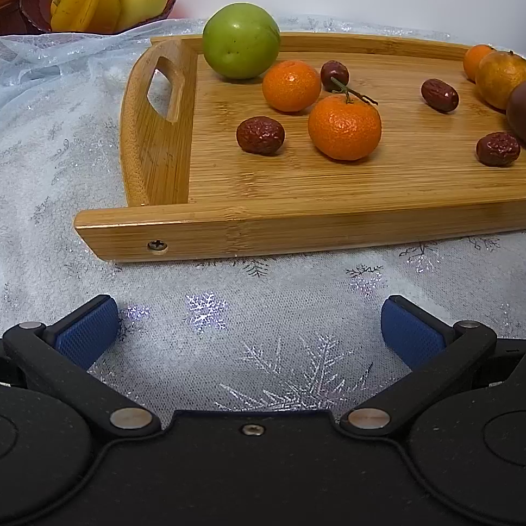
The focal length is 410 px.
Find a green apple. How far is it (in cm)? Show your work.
Pixel: (240, 38)
Edge pixels: (202, 41), (280, 41)
Span in pixels = 280 − 202 = 78 px
Actual span ≈ 5.6 cm
Distance = focal length × actual span ÷ span in pixels = 410 × 5.6 ÷ 78 = 29.4 cm
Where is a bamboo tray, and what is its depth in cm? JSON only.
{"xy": [249, 219], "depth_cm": 15.4}
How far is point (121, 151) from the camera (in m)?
0.18
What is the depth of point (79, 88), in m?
0.32
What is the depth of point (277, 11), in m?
0.64
